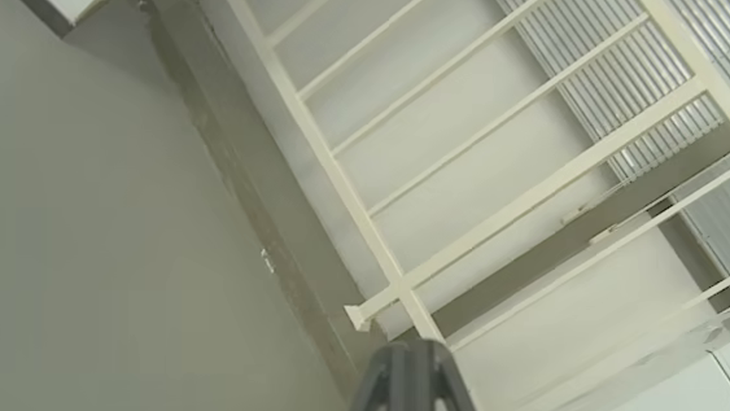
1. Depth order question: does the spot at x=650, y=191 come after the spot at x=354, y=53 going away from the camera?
No.
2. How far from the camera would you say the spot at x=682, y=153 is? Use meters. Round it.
1.05
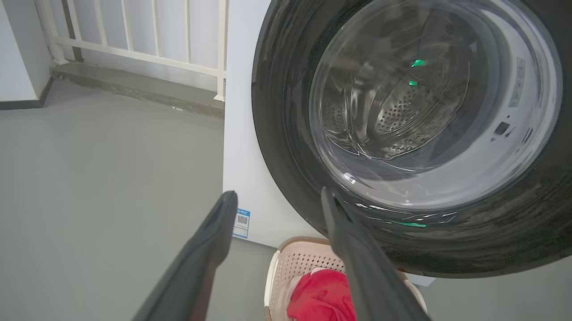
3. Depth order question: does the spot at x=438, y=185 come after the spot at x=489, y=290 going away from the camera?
No.
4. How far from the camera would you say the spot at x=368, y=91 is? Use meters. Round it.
0.37
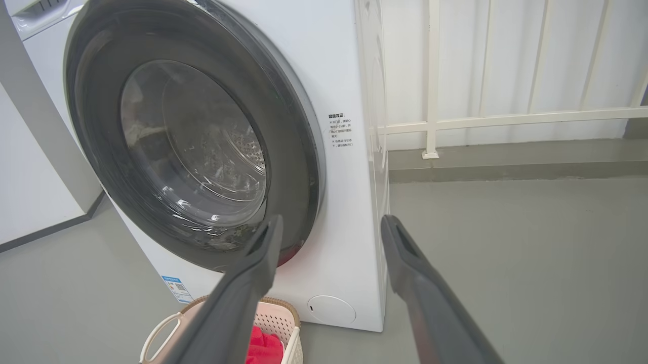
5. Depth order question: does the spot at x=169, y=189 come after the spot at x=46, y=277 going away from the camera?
No.
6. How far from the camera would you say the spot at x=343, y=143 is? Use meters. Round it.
0.33
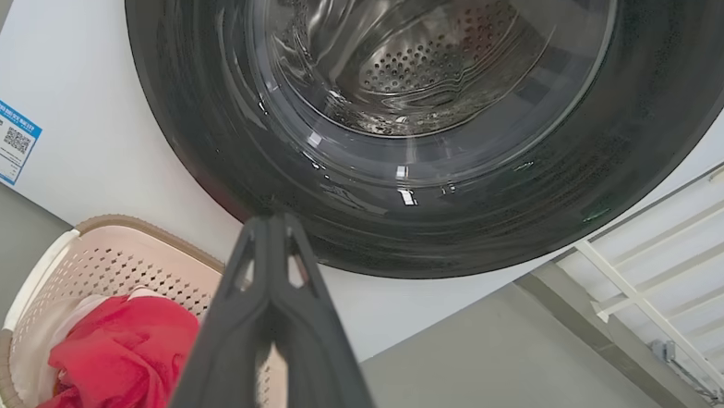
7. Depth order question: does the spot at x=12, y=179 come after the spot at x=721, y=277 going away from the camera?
No.
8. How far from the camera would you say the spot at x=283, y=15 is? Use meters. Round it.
0.37
